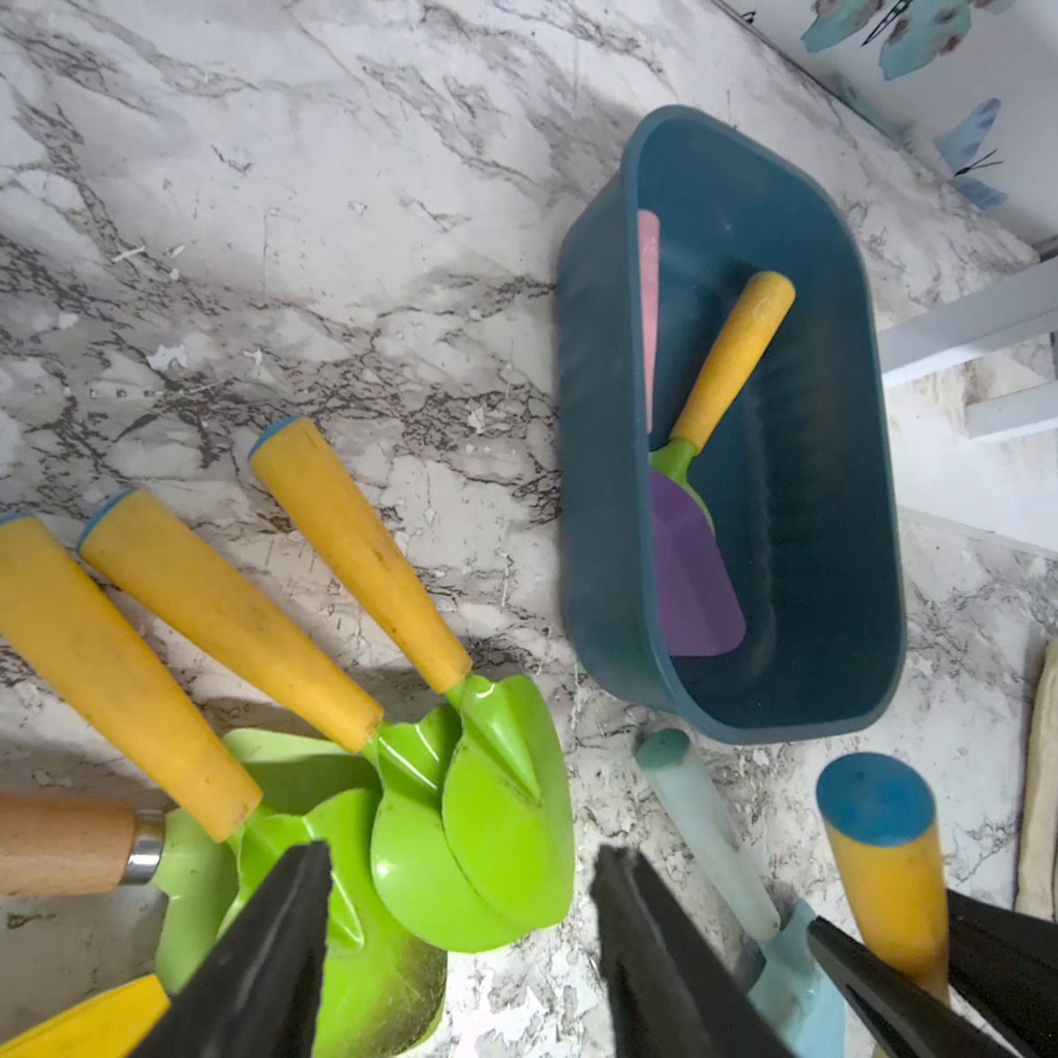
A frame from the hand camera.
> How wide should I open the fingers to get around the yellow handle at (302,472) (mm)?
22 millimeters
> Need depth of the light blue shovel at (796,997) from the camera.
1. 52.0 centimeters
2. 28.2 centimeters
2.
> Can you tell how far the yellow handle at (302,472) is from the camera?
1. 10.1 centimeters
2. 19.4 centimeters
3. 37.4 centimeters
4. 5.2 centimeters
2.
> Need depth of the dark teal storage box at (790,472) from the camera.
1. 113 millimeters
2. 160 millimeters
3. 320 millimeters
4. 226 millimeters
3.
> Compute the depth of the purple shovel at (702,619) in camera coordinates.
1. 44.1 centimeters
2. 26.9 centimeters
2.
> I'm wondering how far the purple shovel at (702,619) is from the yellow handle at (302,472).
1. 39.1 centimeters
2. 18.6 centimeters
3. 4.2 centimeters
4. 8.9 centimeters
2.
